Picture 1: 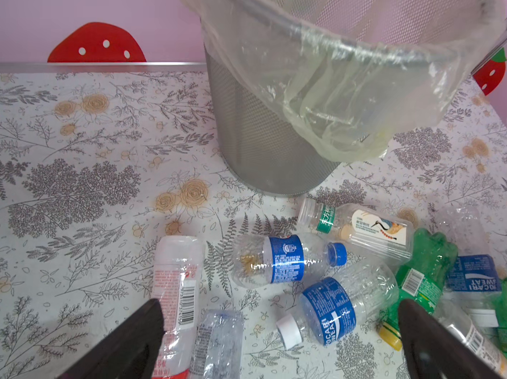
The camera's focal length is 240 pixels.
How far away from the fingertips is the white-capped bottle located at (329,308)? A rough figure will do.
22 cm

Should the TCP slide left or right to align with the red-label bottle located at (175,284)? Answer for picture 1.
left

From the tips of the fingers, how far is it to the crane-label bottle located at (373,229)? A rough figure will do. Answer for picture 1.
28 cm

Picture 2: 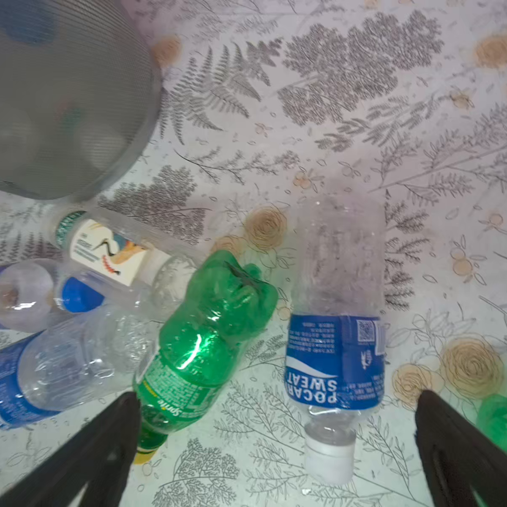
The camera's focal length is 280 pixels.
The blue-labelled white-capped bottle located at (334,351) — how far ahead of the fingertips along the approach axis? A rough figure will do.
6 cm

